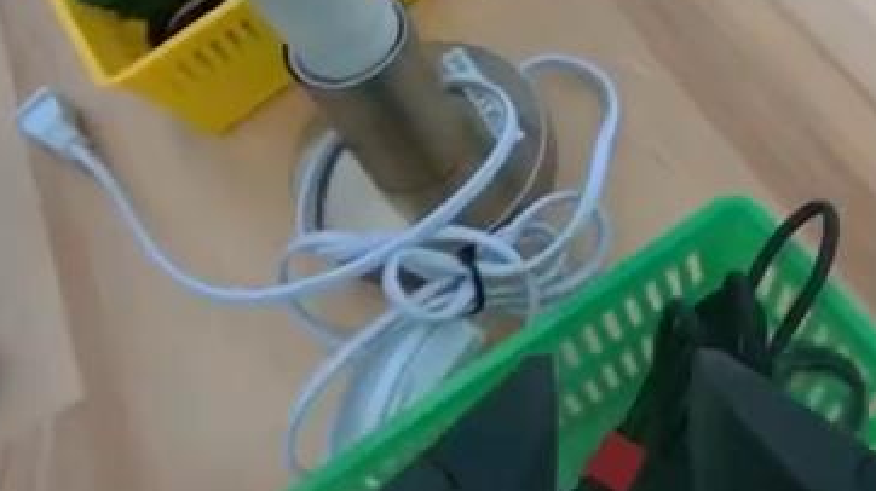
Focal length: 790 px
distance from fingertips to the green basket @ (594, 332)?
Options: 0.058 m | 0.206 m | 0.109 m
0.109 m

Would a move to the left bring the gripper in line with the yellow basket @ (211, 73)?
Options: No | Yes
Yes

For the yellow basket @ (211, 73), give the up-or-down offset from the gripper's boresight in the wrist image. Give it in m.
Up 0.014 m.

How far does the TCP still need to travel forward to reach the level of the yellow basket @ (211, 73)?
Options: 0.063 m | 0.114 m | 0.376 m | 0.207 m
0.207 m

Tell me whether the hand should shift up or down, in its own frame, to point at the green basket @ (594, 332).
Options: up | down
down

